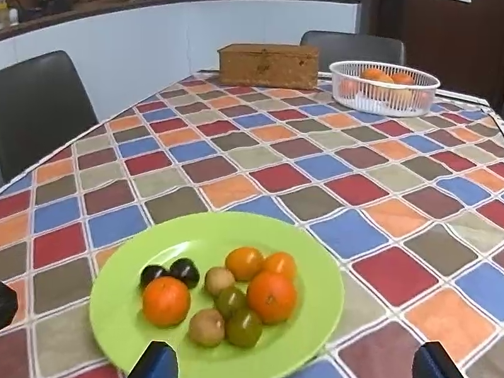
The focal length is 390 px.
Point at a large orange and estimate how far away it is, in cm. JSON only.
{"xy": [269, 293], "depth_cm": 29.4}
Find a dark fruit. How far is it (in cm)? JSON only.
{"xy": [182, 267], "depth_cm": 33.0}
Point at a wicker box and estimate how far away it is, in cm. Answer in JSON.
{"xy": [245, 65], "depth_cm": 90.6}
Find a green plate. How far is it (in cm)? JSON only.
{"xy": [224, 370], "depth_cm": 26.0}
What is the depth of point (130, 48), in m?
1.389
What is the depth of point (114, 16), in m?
1.233
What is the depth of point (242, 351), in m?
0.283
